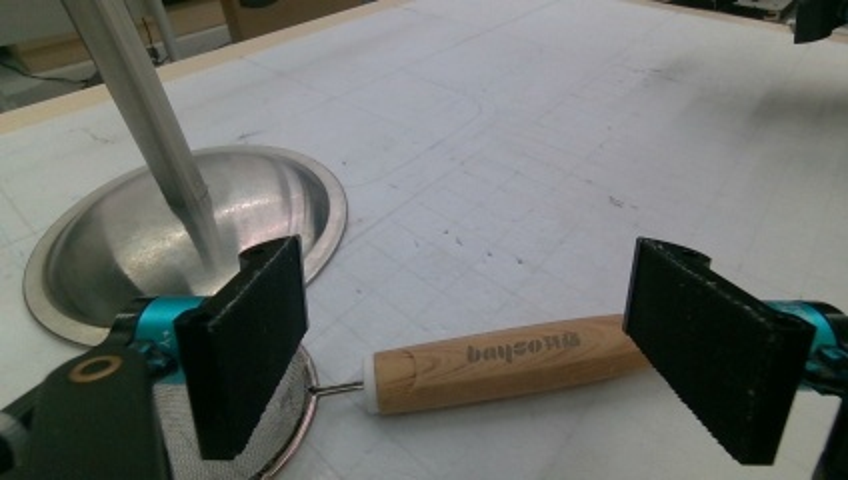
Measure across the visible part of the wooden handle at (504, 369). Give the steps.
Real size ≈ 2.3 cm
Opposite edges: (498, 330), (509, 397)
Apparent size = sqrt((509 - 498)^2 + (397 - 330)^2) = 68 px
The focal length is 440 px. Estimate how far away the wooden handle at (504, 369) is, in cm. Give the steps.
Depth = focal length * real size / apparent size = 440 * 2.3 / 68 = 14.9 cm
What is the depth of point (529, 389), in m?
0.147
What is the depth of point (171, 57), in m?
1.723
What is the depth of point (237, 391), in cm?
7.4
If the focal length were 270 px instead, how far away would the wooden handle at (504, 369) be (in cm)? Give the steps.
Depth = focal length * real size / apparent size = 270 * 2.3 / 68 = 9.1 cm
